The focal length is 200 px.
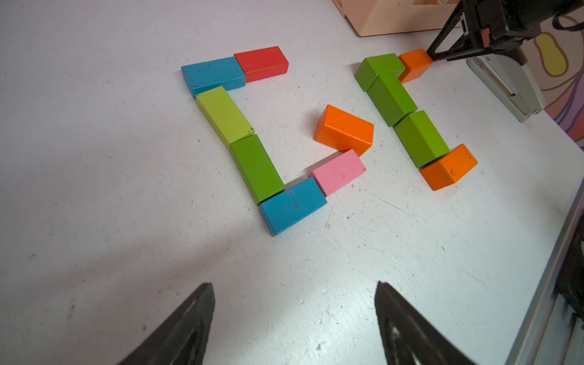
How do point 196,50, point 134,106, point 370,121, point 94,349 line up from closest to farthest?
1. point 94,349
2. point 134,106
3. point 196,50
4. point 370,121

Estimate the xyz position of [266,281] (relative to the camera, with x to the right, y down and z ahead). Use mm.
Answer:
(-23, 81, 173)

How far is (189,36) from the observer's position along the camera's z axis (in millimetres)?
248

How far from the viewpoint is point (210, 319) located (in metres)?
0.093

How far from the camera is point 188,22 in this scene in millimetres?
255

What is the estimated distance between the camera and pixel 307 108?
0.838ft

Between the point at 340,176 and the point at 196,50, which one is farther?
the point at 196,50

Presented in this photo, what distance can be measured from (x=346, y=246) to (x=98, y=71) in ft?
0.965

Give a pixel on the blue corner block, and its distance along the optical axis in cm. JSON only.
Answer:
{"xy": [292, 205], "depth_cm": 18.7}

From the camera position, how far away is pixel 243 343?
154 mm

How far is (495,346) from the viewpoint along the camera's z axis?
20.7cm

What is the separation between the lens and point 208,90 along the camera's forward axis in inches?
8.47

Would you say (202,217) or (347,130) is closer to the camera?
(202,217)

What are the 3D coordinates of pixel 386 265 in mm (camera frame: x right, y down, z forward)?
(95, 82, 207)

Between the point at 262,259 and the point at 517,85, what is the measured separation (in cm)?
52.0

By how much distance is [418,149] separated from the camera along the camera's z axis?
0.855 ft

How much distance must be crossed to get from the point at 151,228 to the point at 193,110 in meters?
0.115

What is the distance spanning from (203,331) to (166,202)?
12.1 centimetres
